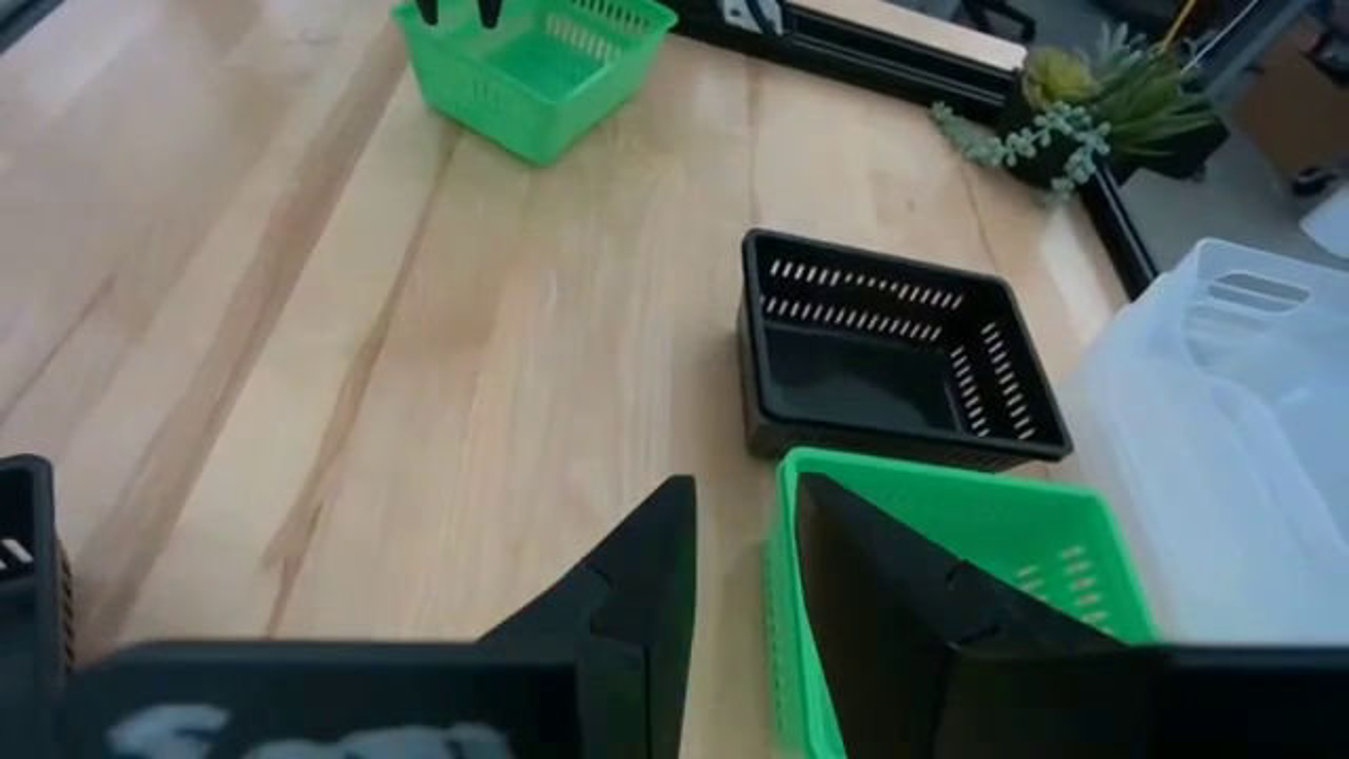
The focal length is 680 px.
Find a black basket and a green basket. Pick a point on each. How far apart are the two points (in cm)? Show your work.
Black basket: pixel (892, 370), depth: about 39.0 cm
Green basket: pixel (532, 55), depth: about 47.9 cm
Gap across the image: about 31.7 cm
Depth gap = 47.9 - 39.0 = 8.9 cm
Straight-line distance = sqrt(gap across the image^2 + depth gap^2) = sqrt(31.7^2 + 8.9^2) = 32.9 cm
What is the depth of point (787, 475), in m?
0.260
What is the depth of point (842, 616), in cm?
8.4
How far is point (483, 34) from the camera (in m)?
0.440
